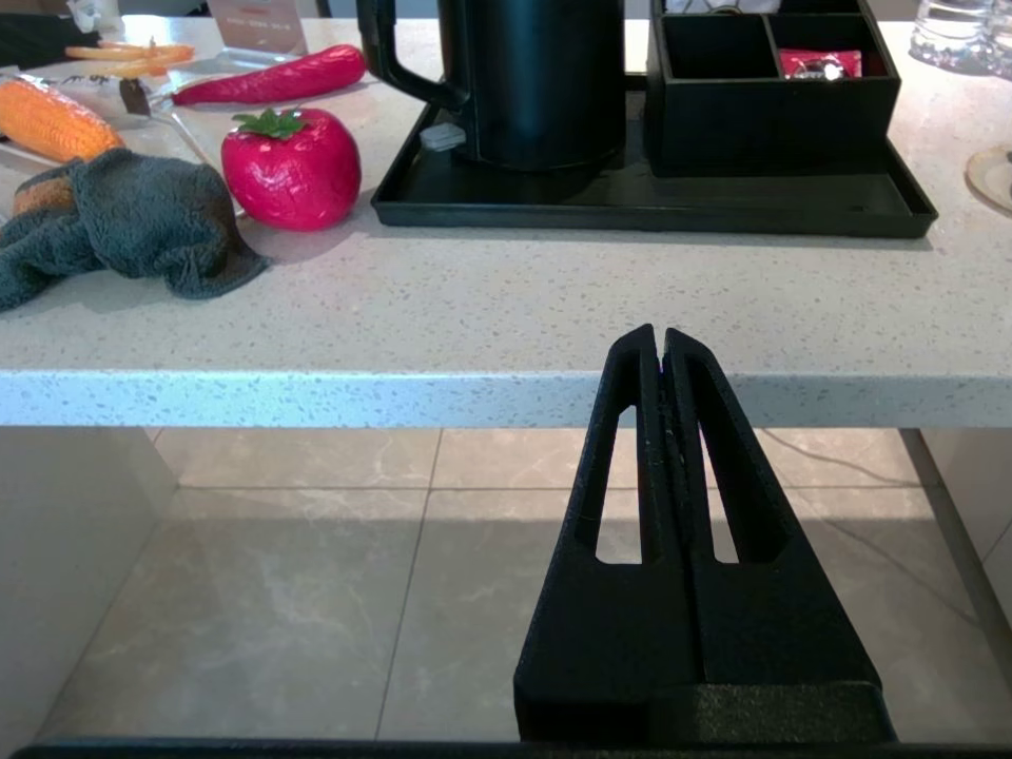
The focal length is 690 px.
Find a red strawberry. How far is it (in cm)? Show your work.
Pixel: (292, 168)
Edge pixels: (289, 110), (293, 231)
Size in pixels = sqrt((293 - 289)^2 + (231 - 110)^2) = 121 px
True size ≈ 7.2 cm
Distance from the camera = focal length * true size / size in pixels = 690 * 7.2 / 121 = 41.1 cm
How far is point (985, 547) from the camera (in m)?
1.203
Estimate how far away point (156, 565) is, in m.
1.338
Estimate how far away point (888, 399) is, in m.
0.355
